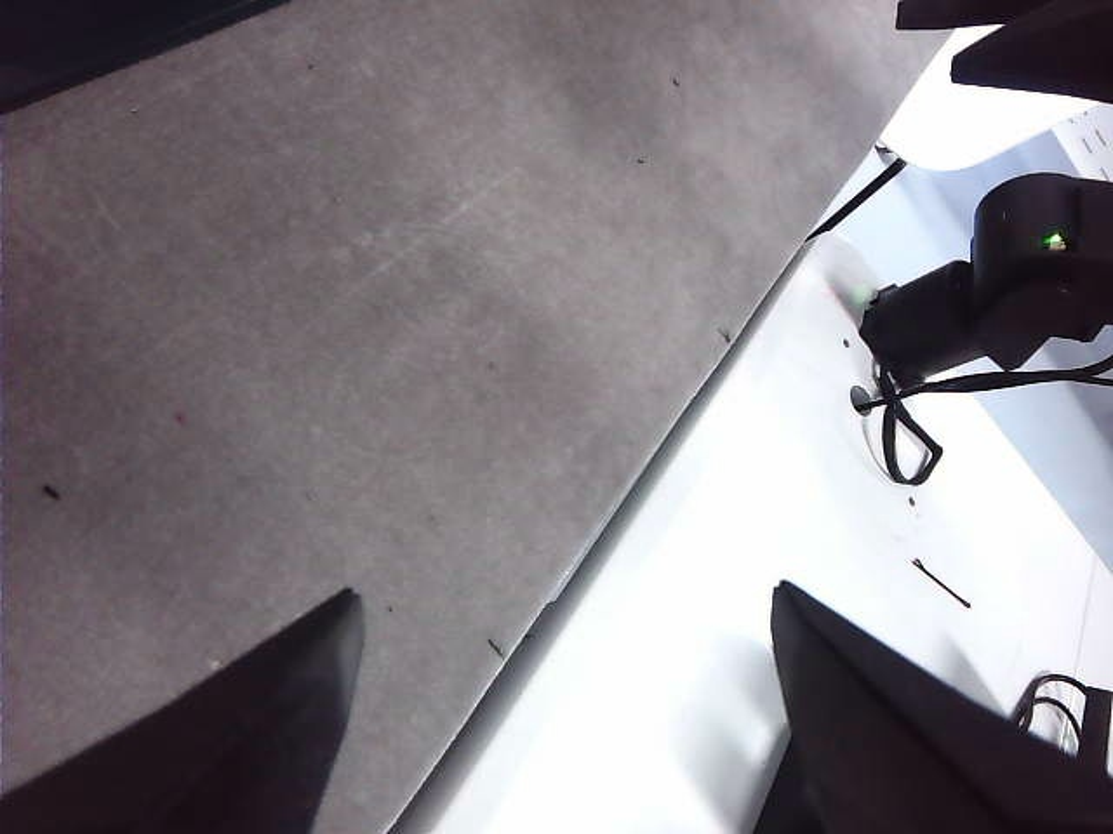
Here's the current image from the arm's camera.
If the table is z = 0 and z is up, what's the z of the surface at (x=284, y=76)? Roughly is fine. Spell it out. zero centimetres
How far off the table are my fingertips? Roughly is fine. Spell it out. seventeen centimetres
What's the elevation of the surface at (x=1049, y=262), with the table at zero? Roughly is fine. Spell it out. thirteen centimetres
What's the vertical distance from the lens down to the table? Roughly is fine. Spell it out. twenty-eight centimetres
